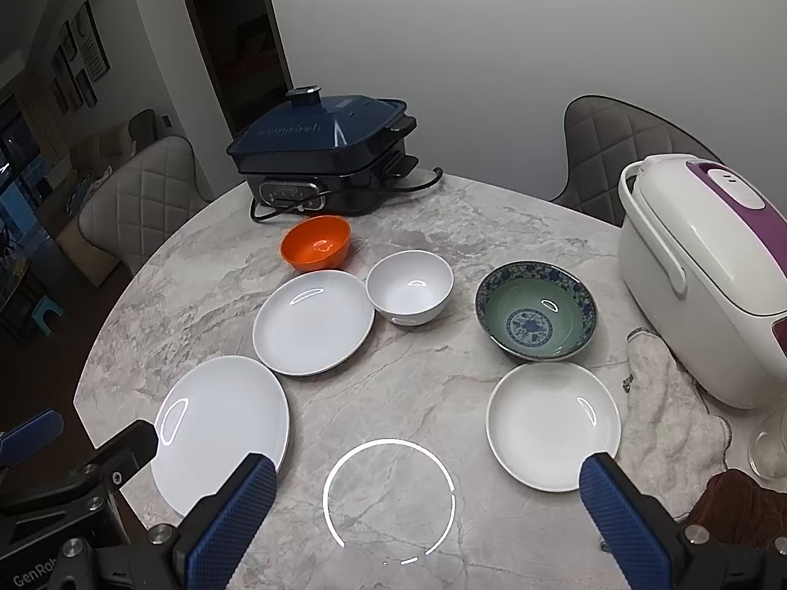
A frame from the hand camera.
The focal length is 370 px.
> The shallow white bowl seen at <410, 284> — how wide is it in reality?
11 cm.
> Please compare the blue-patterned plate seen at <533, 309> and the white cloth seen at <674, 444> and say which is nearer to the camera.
The white cloth.
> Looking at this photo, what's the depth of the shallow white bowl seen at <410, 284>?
50 cm.
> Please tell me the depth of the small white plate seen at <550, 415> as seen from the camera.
39 cm.
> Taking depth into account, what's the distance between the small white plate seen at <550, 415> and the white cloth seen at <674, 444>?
15 cm.
